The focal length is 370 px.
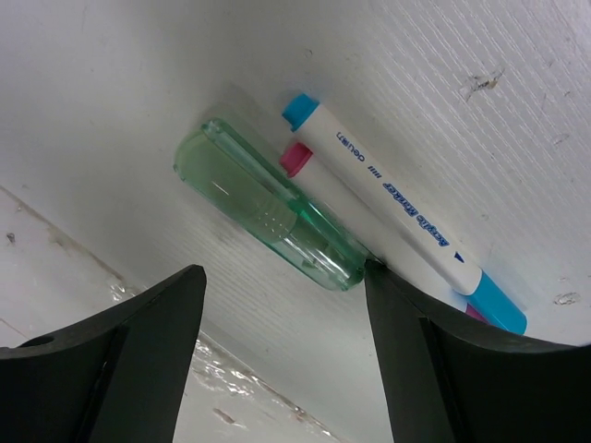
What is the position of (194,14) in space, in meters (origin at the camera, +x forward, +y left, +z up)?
(0.111, 0.032, 0.065)

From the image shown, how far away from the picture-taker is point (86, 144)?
0.490 feet

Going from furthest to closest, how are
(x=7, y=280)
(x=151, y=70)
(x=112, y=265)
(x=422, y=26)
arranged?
(x=7, y=280) > (x=112, y=265) > (x=151, y=70) > (x=422, y=26)

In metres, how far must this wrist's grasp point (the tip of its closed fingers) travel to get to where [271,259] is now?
0.014

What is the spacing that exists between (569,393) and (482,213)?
0.092 metres

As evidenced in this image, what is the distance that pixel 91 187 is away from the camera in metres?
0.162

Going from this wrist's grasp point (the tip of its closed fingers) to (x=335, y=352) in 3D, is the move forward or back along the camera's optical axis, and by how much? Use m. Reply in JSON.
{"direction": "forward", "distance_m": 0.036}

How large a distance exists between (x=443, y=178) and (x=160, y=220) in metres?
0.119

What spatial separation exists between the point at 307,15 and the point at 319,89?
0.069 feet

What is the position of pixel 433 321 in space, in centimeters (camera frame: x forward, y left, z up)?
(8.4, -3.2, -2.3)

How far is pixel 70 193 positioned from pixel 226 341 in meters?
0.109

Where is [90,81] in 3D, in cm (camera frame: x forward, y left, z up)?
(13.3, 7.6, 5.2)

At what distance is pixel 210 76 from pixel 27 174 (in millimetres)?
111

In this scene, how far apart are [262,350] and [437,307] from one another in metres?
0.128

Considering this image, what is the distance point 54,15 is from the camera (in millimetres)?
122

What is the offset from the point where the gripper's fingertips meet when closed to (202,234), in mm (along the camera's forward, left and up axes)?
(13, 37, 14)

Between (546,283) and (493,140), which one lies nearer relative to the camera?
(493,140)

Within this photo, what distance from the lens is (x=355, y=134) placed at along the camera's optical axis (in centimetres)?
12.0

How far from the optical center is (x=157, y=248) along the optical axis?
17.4 cm

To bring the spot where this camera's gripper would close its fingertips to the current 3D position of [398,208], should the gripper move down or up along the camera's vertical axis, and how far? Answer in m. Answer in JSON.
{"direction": "up", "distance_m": 0.025}

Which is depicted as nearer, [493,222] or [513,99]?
[513,99]

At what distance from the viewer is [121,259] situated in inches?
7.31

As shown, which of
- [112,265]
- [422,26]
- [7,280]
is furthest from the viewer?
[7,280]

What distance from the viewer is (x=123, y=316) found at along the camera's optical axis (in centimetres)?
9.1

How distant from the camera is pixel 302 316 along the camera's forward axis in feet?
0.578

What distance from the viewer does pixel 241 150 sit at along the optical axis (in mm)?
129

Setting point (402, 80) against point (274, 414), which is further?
point (274, 414)
